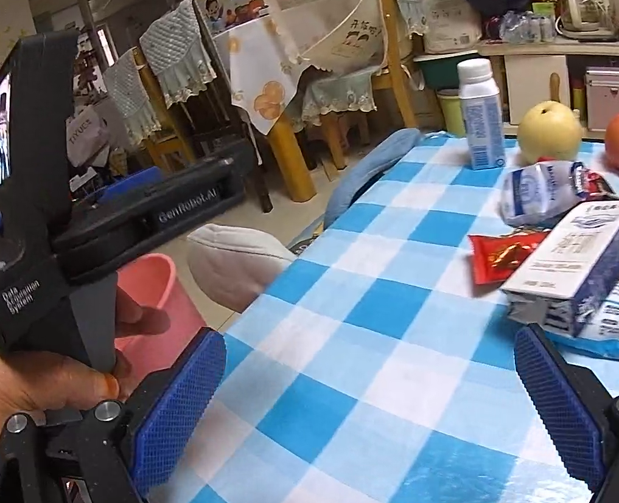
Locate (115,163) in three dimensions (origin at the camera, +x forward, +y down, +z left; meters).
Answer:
(3.159, -0.780, 1.876)

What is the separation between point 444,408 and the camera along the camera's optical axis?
21.2 centimetres

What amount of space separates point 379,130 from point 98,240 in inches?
77.50

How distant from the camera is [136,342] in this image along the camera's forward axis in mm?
286

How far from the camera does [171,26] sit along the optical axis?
1.169m

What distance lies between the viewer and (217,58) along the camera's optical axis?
1.252 metres

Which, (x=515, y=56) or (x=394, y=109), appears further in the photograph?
(x=394, y=109)

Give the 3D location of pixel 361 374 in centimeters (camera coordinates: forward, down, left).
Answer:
(25.8, 8.9, -3.5)

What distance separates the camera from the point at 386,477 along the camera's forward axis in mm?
189

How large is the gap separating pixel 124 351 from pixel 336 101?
1.425 meters

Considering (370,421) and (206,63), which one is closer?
(370,421)

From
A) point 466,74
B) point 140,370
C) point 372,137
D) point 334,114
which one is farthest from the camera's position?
point 372,137

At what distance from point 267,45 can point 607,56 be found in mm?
1268

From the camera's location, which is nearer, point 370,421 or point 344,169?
point 370,421

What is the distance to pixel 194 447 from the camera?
25.0cm

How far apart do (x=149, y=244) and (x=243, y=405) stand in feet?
0.592

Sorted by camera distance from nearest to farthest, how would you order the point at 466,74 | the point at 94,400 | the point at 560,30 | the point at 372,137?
the point at 94,400
the point at 466,74
the point at 560,30
the point at 372,137

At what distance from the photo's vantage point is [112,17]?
356.6 cm

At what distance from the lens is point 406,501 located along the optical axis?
172mm

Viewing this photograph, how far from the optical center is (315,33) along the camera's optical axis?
1265mm

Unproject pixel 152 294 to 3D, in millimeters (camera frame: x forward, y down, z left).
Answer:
(443, 55, 200)

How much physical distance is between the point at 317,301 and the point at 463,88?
0.293 metres

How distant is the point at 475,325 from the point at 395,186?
0.254 meters
